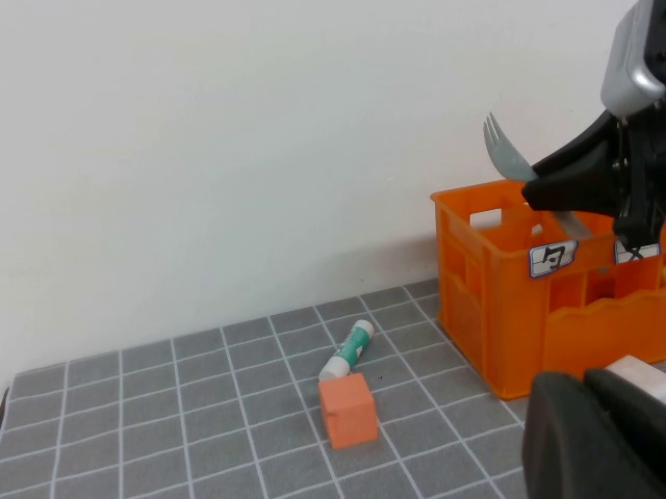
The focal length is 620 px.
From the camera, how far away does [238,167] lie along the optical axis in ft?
1.977

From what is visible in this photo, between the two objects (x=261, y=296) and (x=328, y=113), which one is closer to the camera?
(x=328, y=113)

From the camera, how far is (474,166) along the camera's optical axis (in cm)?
66.5

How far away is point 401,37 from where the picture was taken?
0.588 m

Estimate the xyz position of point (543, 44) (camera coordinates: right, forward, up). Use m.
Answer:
(0.209, 0.627, 0.209)

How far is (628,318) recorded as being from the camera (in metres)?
0.492

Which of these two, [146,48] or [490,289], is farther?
[146,48]

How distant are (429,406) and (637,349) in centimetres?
17.4

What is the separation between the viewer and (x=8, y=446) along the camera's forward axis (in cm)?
53.4

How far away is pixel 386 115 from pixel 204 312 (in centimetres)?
27.8

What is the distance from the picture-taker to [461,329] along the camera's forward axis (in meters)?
0.559

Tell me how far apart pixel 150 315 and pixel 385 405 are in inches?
10.75

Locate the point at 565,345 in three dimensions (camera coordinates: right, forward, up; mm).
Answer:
(180, 488, -73)

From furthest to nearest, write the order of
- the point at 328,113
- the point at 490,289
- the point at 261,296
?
the point at 261,296 > the point at 328,113 > the point at 490,289

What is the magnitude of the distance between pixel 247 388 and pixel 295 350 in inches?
2.55

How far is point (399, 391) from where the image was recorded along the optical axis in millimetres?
531

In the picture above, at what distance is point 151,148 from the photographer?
0.575 meters

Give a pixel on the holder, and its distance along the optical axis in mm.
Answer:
(489, 312), 487 mm
